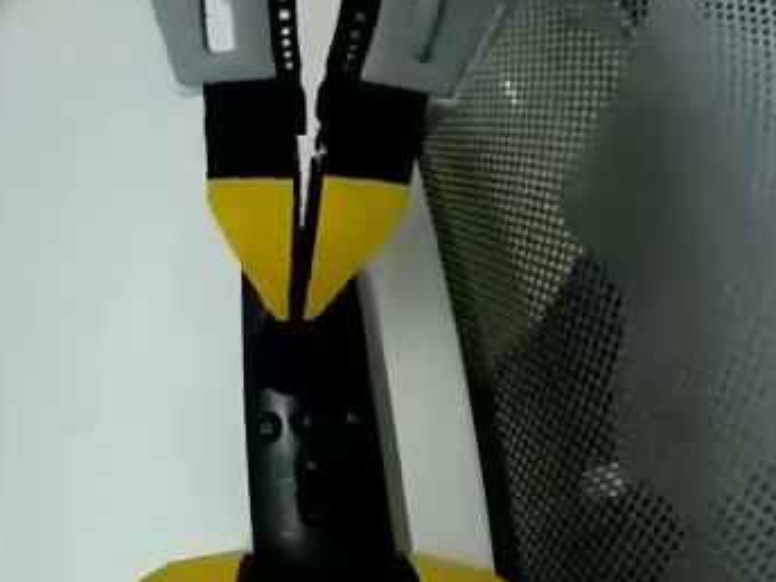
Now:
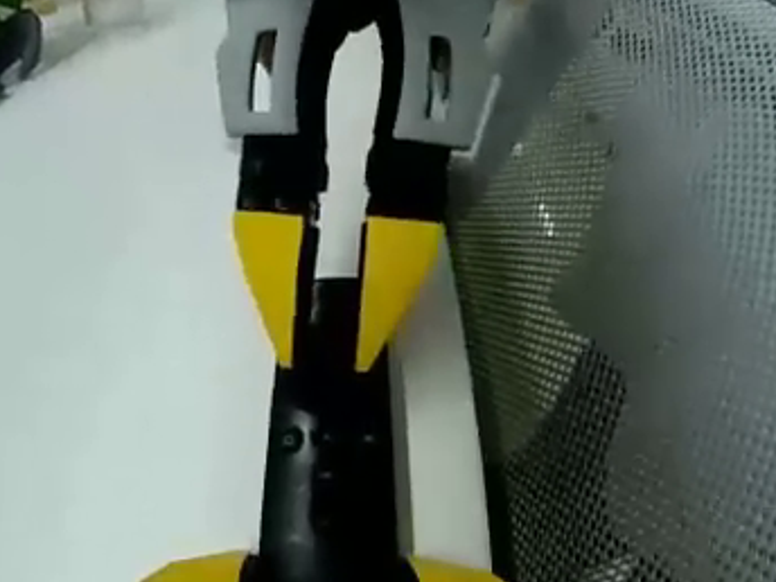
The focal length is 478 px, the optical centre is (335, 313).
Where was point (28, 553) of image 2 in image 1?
[37, 568]
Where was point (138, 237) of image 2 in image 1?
[83, 201]
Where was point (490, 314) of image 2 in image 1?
[471, 245]
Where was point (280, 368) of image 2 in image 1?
[247, 332]
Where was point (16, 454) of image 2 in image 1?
[3, 467]
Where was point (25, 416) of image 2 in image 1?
[3, 424]
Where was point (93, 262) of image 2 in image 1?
[40, 238]
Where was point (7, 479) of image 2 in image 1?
[0, 495]
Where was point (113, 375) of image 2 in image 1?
[80, 365]
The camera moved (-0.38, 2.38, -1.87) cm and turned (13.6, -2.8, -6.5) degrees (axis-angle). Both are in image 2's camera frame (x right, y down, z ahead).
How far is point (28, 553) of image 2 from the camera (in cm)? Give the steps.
Same point in image 1: (37, 568)
Lens distortion: too large to triangulate
Estimated depth ≈ 13.6 cm
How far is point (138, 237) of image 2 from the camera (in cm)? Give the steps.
Same point in image 1: (83, 201)
Lens distortion: too large to triangulate
Estimated depth ≈ 24.5 cm
